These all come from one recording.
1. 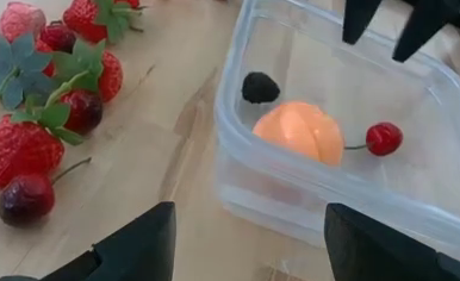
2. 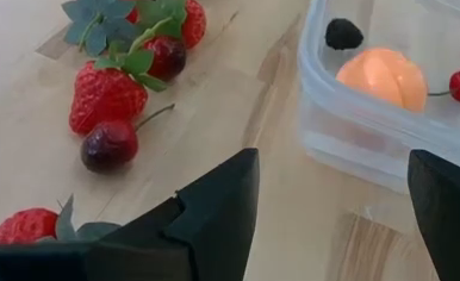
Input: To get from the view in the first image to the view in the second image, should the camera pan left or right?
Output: left
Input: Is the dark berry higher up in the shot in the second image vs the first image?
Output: yes
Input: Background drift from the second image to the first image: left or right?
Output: left
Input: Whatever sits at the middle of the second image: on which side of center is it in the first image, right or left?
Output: left
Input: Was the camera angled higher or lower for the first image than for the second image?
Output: higher
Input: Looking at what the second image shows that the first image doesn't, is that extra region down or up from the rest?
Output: down
